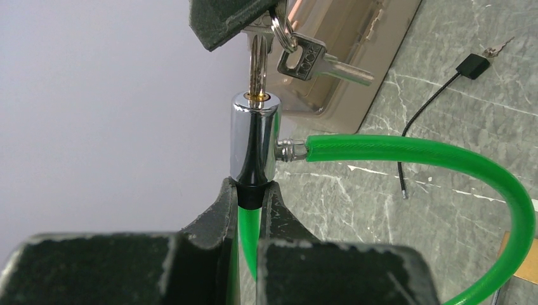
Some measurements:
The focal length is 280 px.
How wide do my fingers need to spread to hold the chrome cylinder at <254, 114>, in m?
Best guess: 0.020 metres.
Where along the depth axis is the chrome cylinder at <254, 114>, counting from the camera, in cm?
Roughly 10.9 centimetres.
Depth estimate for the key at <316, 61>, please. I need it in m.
Roughly 0.112 metres from the viewpoint.
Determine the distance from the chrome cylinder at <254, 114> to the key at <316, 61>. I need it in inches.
My estimate is 1.3 inches.
